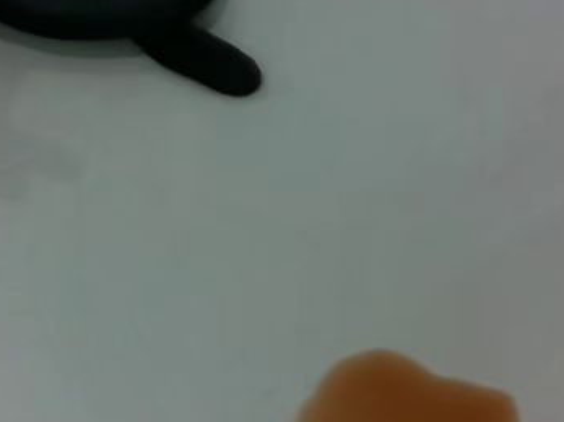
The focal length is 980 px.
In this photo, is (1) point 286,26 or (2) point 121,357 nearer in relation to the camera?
(2) point 121,357

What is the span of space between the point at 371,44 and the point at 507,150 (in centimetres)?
5.1

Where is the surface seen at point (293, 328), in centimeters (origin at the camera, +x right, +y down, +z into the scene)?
(0.3, 3.0, 24.8)

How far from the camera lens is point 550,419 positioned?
0.234 m

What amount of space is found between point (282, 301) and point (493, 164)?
68 mm

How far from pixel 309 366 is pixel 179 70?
9.6 cm

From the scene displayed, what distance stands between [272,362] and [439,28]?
11.1 centimetres

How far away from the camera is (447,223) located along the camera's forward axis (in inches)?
10.22

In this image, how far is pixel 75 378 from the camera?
0.245 m

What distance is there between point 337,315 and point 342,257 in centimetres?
1.6

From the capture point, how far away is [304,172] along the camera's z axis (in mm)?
270

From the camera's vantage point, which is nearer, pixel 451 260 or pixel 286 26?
pixel 451 260

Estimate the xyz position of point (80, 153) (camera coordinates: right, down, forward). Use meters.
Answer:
(-0.057, -0.016, 0.278)

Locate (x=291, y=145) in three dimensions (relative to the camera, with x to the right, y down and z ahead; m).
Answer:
(0.003, -0.018, 0.274)

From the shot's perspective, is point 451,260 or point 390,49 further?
point 390,49

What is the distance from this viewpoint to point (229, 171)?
0.272 metres

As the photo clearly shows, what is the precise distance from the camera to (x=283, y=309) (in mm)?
251

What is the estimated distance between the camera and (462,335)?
245mm

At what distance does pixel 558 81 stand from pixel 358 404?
0.353 ft

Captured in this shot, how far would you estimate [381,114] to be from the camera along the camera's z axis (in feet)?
0.909

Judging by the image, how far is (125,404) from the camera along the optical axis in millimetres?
241
